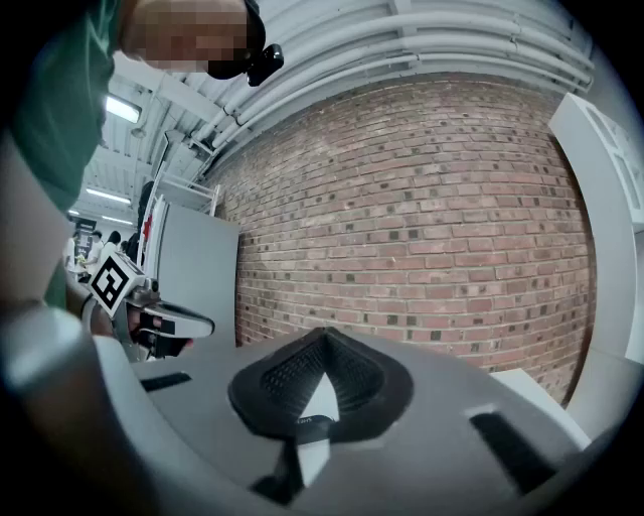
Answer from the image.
What depth would a depth sensor at the camera report for point (336, 186), in centimeters? Digits only. Answer: 75.9
How far is point (252, 171) from me, looking through this camera, in centimeters? Digits only. Answer: 117.5
At what distance from the camera does point (271, 242) appear, in centimeters? Digits only. Answer: 93.3
From where this photo was taken, how far away is point (361, 179), in centimeters? Digits only. Answer: 69.9
how far is point (394, 337) from point (361, 179) in real life
Report lengths in centimeters. Digits only. Answer: 74.0
Say the depth of point (221, 323). Report lengths in centimeters. Digits only. Answer: 86.1
